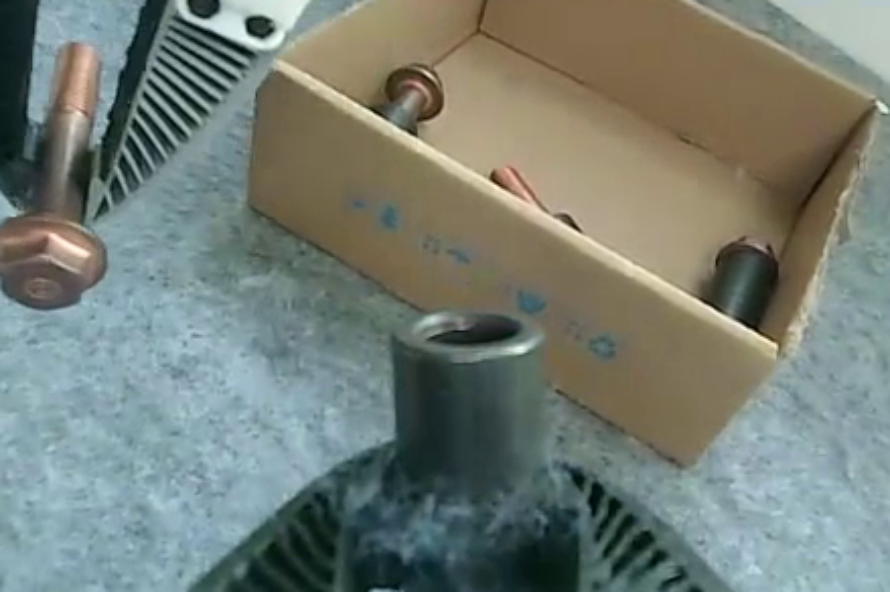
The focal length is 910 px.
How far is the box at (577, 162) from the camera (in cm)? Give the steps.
Physical size ≈ 15.7 cm
Opposite edges: (337, 19), (815, 304)
Apparent size = √((815 - 337)² + (304 - 19)²) = 557 px
Depth = focal length · physical size / apparent size = 910 · 15.7 / 557 = 25.6 cm
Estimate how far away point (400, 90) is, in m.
0.308
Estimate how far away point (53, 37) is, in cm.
30.1
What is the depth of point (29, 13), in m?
0.159
